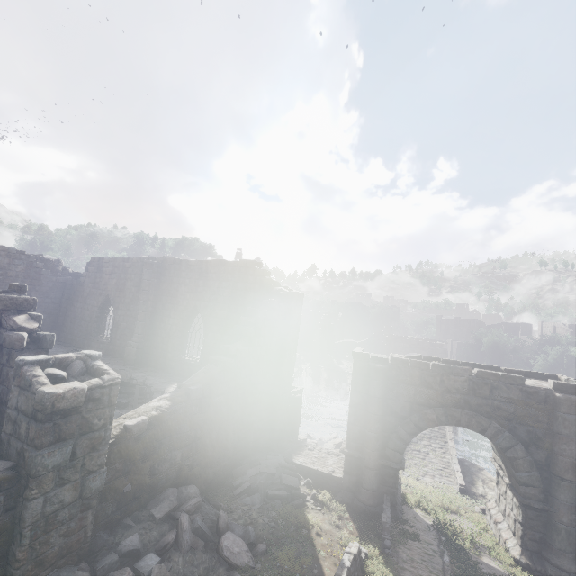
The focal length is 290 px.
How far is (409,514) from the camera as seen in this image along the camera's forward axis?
35.0 ft

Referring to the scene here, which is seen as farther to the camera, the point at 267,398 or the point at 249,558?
the point at 267,398

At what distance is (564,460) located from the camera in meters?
8.70

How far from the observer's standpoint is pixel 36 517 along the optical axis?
5109mm

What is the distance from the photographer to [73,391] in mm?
5441

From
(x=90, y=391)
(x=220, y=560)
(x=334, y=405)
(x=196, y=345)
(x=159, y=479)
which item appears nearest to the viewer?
(x=90, y=391)

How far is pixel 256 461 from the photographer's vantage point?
37.7ft

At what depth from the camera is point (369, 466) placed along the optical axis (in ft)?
34.4

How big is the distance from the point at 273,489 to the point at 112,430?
6210 millimetres

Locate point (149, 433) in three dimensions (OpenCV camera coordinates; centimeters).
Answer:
(-362, 380, 754)

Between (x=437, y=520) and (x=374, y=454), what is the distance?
3.43m

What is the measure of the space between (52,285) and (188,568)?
918 inches

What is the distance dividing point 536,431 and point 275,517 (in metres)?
8.70

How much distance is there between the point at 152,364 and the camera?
17.9 metres

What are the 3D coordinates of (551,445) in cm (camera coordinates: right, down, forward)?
(823, 494, 900)

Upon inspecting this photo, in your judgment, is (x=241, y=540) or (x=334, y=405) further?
(x=334, y=405)

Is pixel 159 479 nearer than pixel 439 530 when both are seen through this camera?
Yes

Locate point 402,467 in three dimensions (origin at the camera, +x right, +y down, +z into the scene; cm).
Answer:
(405, 634, 1017)

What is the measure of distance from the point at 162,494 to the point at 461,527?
988 centimetres

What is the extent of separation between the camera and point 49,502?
17.3ft

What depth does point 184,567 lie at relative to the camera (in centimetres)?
632

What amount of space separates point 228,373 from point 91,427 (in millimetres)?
5021

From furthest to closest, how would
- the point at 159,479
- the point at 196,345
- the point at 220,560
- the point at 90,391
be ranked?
1. the point at 196,345
2. the point at 159,479
3. the point at 220,560
4. the point at 90,391
